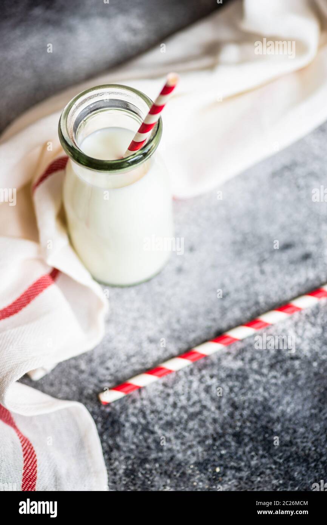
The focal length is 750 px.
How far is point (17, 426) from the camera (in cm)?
47.5
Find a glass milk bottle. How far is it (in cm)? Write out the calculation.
Pixel: (115, 187)
Endpoints: (99, 86), (128, 284)
Size in the image = sqrt((128 - 99)^2 + (284 - 86)^2) = 200 px
Actual size ≈ 11.3 cm
Depth = focal length * actual size / size in the image = 750 * 11.3 / 200 = 42.4 cm
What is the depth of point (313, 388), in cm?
50.1
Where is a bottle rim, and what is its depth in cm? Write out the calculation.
Pixel: (99, 162)
Endpoints: (59, 119), (155, 150)
Size in the image = sqrt((155 - 59)^2 + (150 - 119)^2) = 101 px
Actual size ≈ 5.2 cm
Depth = focal length * actual size / size in the image = 750 * 5.2 / 101 = 38.6 cm
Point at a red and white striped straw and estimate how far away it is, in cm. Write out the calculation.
Pixel: (153, 115)
Endpoints: (127, 156), (176, 74)
Size in the image = sqrt((176 - 127)^2 + (156 - 74)^2) = 96 px
Actual size ≈ 4.6 cm
Depth = focal length * actual size / size in the image = 750 * 4.6 / 96 = 35.9 cm
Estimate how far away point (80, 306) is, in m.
0.497
